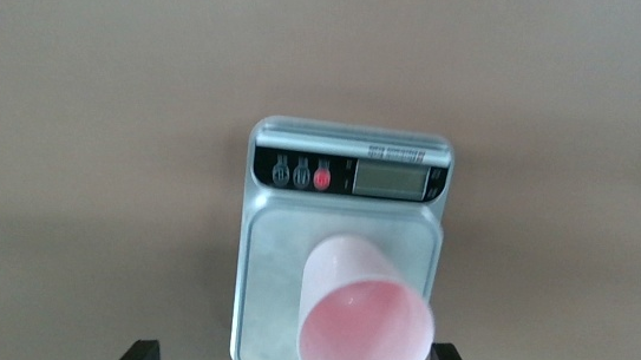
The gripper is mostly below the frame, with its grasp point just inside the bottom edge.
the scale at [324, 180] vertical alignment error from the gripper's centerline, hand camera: 5 cm up.
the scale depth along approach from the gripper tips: 17 cm.
